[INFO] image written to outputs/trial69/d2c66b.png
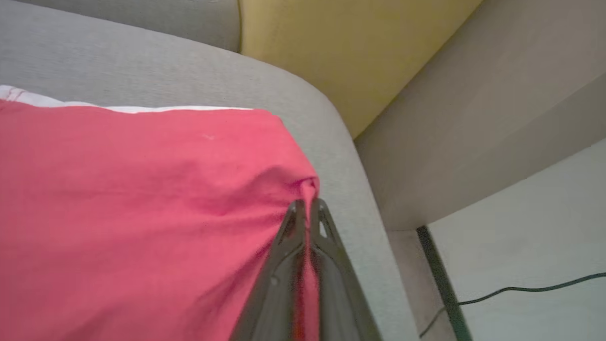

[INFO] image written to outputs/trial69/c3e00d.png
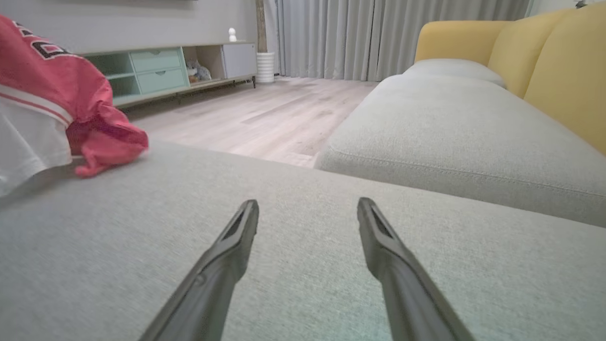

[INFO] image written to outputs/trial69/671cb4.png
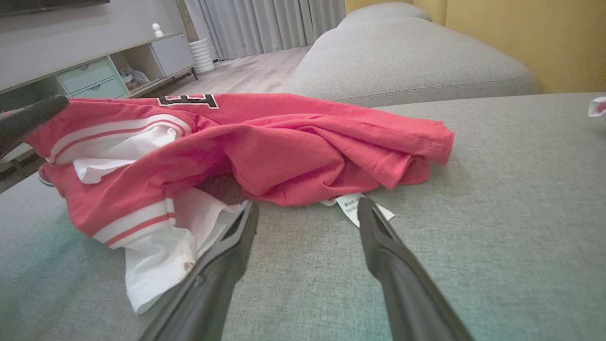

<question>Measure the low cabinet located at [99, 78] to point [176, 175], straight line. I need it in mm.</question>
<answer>Approx. 2336 mm</answer>
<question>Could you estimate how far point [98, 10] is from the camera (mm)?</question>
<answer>Approx. 2184 mm</answer>
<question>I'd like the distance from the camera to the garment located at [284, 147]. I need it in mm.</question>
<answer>Approx. 174 mm</answer>
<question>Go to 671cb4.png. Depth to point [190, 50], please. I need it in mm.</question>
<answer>Approx. 2770 mm</answer>
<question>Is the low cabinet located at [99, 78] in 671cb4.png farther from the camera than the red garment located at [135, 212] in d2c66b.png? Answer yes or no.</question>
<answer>Yes</answer>
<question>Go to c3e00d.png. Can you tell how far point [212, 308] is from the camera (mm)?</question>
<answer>Approx. 62 mm</answer>
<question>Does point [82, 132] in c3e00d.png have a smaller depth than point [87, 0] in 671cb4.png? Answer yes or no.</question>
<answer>Yes</answer>
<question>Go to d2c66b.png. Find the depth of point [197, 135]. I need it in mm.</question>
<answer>Approx. 161 mm</answer>
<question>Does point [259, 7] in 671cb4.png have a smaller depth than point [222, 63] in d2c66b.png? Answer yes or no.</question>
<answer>No</answer>
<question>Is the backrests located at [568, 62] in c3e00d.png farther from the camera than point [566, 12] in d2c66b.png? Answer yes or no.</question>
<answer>Yes</answer>
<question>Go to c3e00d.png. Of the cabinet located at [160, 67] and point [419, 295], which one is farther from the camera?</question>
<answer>The cabinet located at [160, 67]</answer>
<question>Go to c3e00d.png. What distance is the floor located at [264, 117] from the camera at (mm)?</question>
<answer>Approx. 1890 mm</answer>
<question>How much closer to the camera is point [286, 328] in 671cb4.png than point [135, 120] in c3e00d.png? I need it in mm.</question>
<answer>1790 mm</answer>
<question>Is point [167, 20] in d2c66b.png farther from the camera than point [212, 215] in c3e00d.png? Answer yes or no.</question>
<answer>Yes</answer>
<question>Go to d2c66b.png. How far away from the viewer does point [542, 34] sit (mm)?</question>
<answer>Approx. 315 mm</answer>
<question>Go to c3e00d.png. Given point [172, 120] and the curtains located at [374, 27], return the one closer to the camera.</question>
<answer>Point [172, 120]</answer>
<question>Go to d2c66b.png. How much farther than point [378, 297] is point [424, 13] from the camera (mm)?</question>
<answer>Approx. 171 mm</answer>
